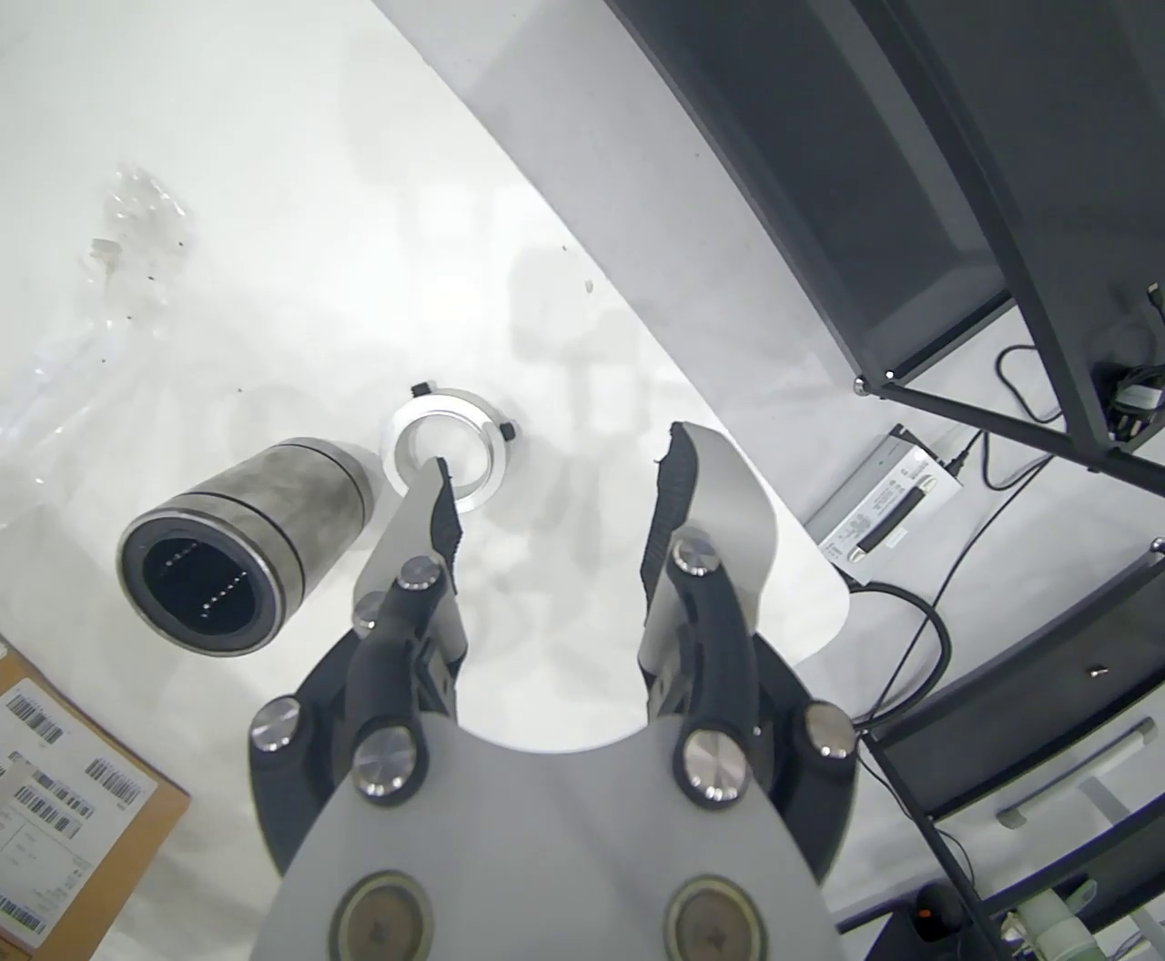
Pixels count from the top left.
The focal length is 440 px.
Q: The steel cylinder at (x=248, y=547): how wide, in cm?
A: 5.0 centimeters, roughly.
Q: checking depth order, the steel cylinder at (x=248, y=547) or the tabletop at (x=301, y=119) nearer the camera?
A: That would be the steel cylinder.
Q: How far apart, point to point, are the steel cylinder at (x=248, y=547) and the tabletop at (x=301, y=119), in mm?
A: I get 144 millimeters.
